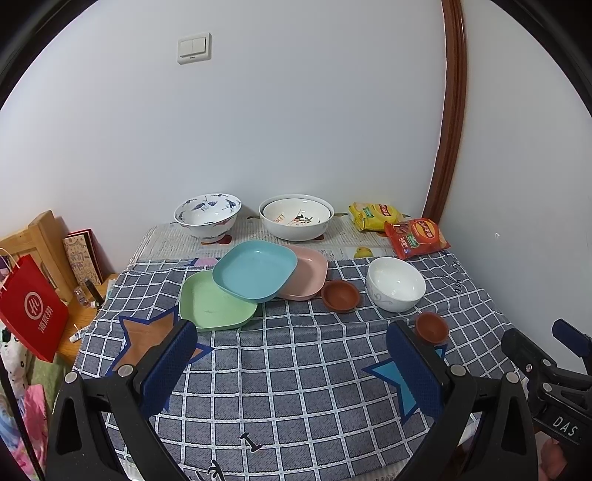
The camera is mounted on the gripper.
Operator: Is the overlapped plates near [255, 274] nearer to the point the photo was taken from than the point at [406, 174]? (Y/N)
Robot: Y.
Operator: Is the point at [295, 236] nearer to the point the photo was taken from than the point at [330, 174]? (Y/N)
Robot: Y.
Operator: Is the point at [194, 379] nearer to the point the photo was taken from than the point at [215, 276]? (Y/N)
Robot: Y.
